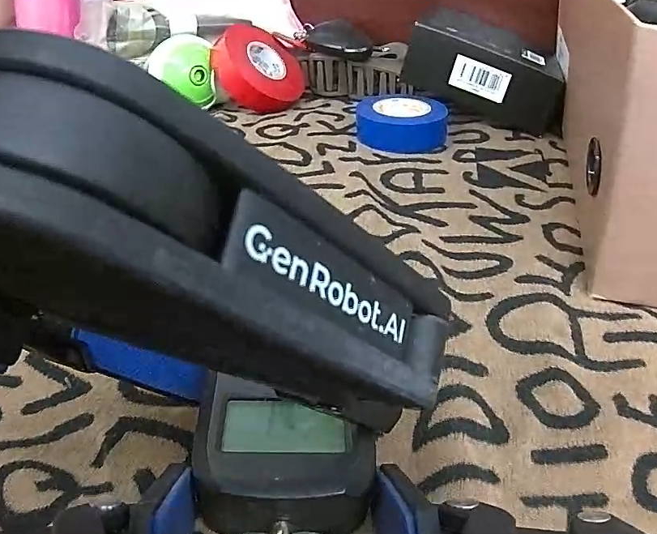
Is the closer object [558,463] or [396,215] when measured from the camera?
[558,463]

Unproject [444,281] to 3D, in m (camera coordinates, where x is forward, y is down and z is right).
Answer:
(0.242, 0.005, 0.047)

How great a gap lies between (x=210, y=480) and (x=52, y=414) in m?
0.101

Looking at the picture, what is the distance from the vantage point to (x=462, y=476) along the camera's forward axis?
0.543 ft

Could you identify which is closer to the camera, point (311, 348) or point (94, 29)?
point (311, 348)

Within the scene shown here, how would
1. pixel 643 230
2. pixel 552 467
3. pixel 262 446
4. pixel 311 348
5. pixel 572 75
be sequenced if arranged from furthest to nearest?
pixel 572 75 > pixel 643 230 > pixel 552 467 > pixel 262 446 > pixel 311 348

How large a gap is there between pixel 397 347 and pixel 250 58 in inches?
14.80

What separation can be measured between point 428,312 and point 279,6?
437 millimetres

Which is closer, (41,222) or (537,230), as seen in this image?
(41,222)

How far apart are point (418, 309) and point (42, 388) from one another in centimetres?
16.1

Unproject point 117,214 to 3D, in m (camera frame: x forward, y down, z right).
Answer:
(0.055, -0.005, -0.020)

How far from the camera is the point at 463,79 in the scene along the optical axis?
37.3 centimetres

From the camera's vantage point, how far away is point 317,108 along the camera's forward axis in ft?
1.409

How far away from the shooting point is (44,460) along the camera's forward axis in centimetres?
16.9

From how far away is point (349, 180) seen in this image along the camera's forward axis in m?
0.322

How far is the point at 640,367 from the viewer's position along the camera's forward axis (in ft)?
0.664

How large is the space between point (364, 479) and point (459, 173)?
0.245 meters

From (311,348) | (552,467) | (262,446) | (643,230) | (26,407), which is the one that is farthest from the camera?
(643,230)

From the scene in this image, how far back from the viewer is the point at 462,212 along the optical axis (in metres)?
0.299

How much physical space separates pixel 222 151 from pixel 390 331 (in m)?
0.038

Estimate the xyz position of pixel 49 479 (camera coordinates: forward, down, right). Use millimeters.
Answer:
(162, 64, -85)

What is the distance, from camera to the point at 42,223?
5.0cm

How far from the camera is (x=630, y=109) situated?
0.194 m
